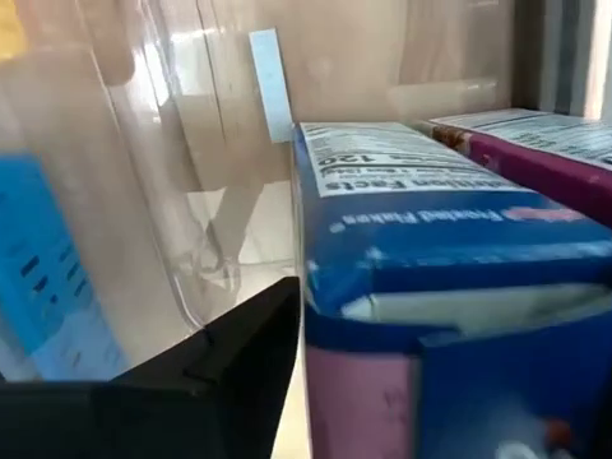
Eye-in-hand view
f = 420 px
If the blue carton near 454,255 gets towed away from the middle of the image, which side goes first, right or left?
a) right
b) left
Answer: a
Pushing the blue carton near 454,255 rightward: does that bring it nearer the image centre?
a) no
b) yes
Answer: a
